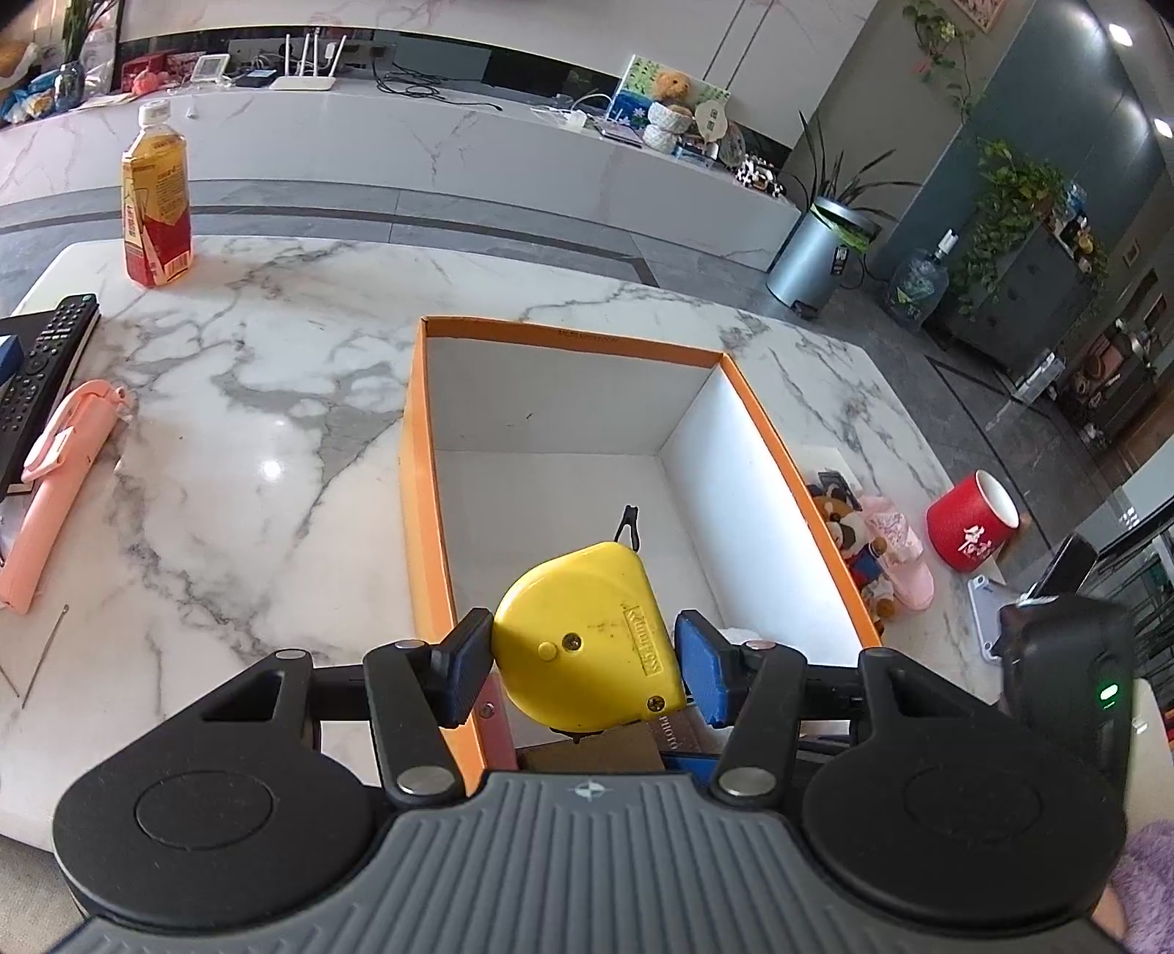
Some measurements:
[request] To put the plush toy at the image centre by sliding the object itself, should it move right or left?
[reply] Left
[request] If the plush toy slid steadily rightward across the picture while the yellow tape measure stayed put, would their side-to-side gap shrink at first?
[reply] No
